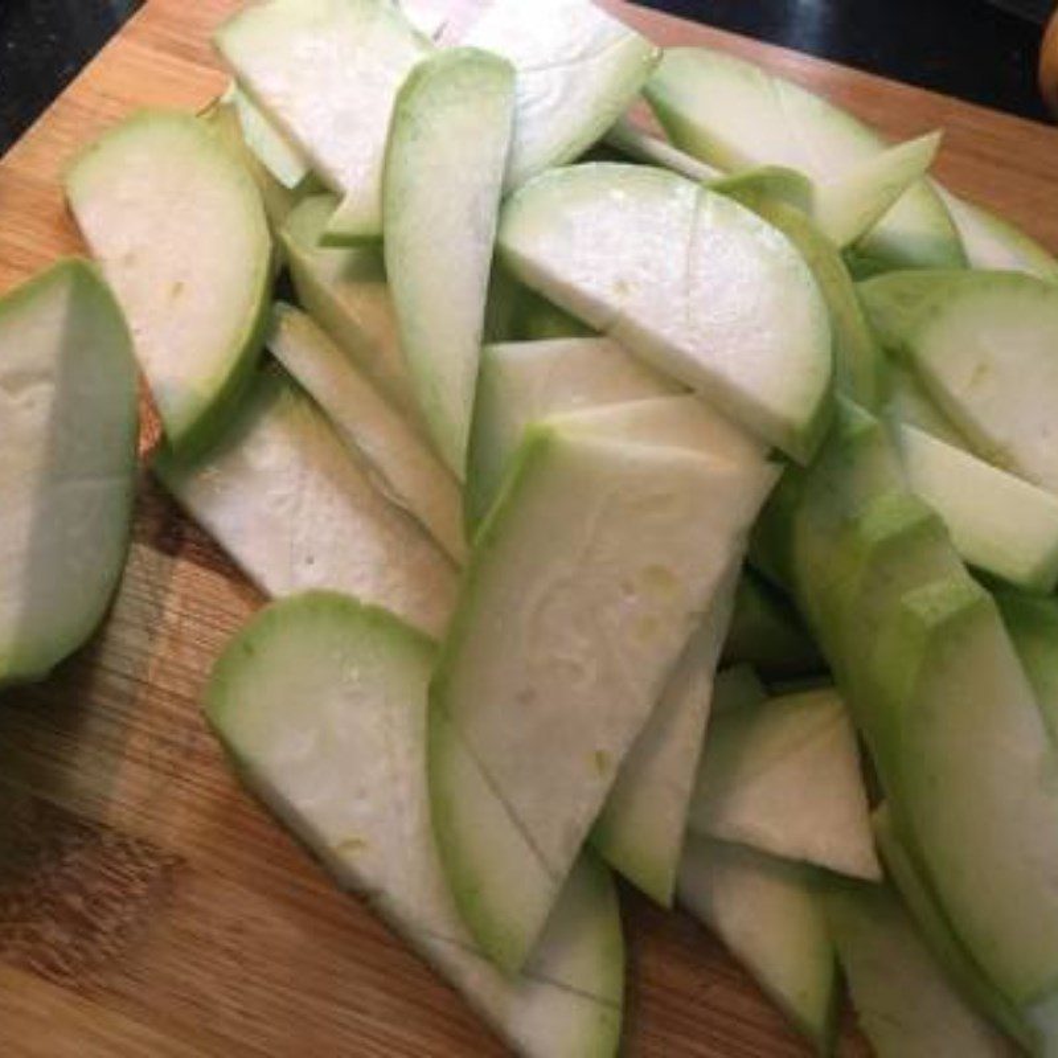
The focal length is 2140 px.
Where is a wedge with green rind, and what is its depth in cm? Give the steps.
Location: (570, 652)
Edge pixels: (479, 942), (638, 446)
Span in pixels = sqrt((638 - 479)^2 + (942 - 446)^2) = 521 px
True span: about 8.5 cm
Distance = focal length * true span / span in pixels = 2140 * 8.5 / 521 = 34.9 cm
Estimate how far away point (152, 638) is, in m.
0.386
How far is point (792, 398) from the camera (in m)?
0.355
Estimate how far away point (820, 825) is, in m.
0.354
